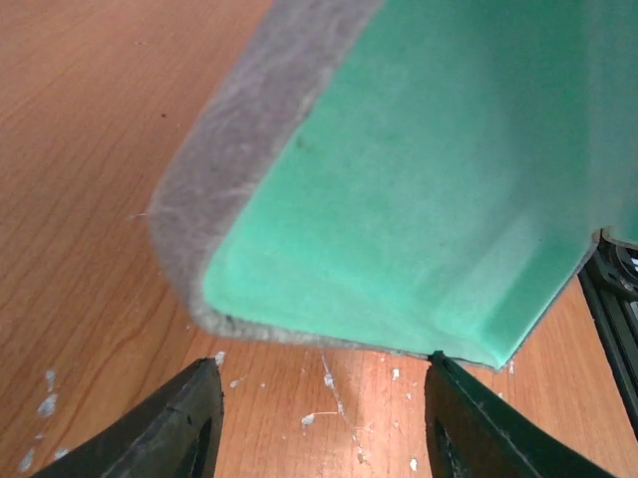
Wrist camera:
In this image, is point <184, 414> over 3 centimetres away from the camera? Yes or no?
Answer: Yes.
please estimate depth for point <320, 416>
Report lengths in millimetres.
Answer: 169
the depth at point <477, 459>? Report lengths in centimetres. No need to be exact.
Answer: 7
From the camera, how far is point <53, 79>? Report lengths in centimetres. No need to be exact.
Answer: 20
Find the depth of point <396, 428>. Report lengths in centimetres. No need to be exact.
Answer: 18
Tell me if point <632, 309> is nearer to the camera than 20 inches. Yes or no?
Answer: Yes.
